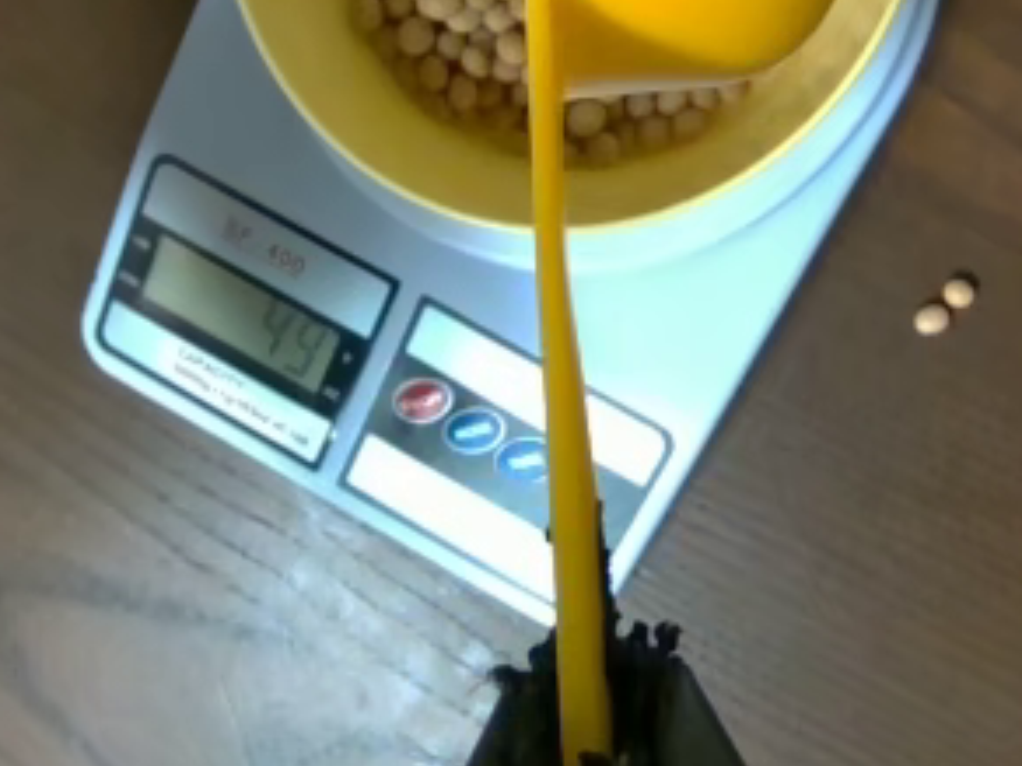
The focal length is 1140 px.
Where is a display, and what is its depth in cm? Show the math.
Position in the image: (194, 285)
Edge pixels: (152, 265), (326, 363)
Size in the image = sqrt((326 - 152)**2 + (363 - 265)**2) = 200 px
Real size ~ 5.0 cm
Depth = focal length * real size / size in the image = 1140 * 5.0 / 200 = 28.5 cm
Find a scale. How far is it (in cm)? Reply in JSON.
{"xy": [309, 313], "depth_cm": 27.3}
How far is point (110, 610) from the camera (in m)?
0.319
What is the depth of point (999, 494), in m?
0.271
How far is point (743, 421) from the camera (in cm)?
27.8
